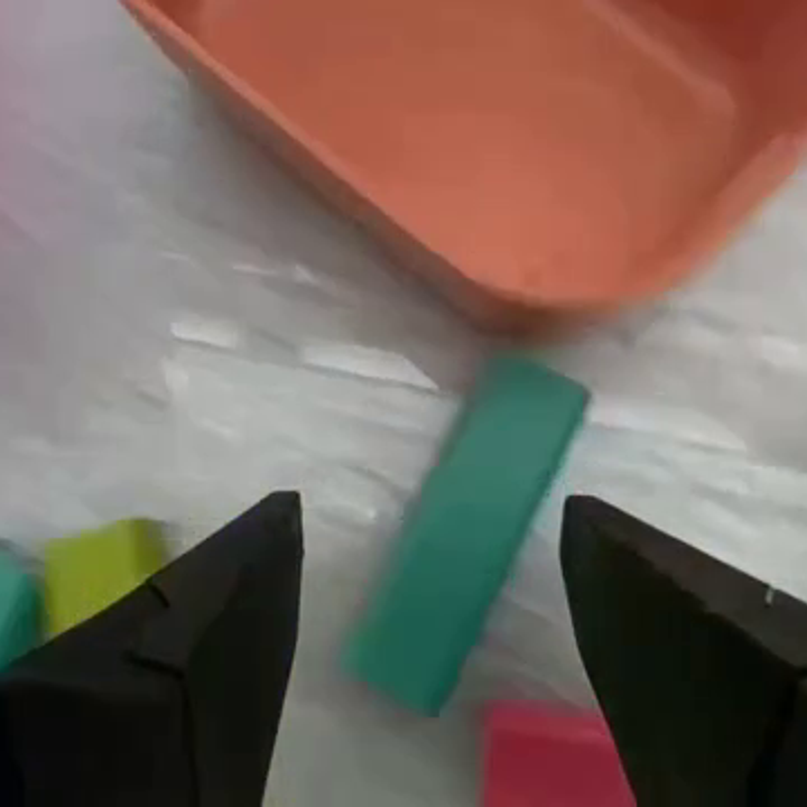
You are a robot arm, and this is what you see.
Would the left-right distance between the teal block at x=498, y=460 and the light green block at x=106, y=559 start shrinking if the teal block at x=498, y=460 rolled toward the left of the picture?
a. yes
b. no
a

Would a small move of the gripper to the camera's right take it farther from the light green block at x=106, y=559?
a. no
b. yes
b

